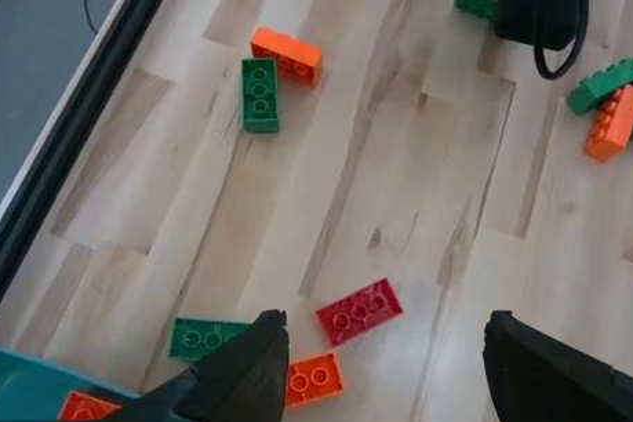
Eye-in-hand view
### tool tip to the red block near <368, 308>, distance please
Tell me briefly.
About 25.2cm straight-line.

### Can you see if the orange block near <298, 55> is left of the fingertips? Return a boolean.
True

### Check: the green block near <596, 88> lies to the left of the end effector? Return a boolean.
False

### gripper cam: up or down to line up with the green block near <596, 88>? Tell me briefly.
Go up to aim at the green block near <596, 88>.

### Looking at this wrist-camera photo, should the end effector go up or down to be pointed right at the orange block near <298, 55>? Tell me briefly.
In the picture, up.

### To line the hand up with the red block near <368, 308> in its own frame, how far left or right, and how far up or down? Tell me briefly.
It's 0.6cm to the right and 10.9cm down.

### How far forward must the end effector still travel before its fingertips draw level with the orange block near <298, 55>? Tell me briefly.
33.7cm in the pointing direction.

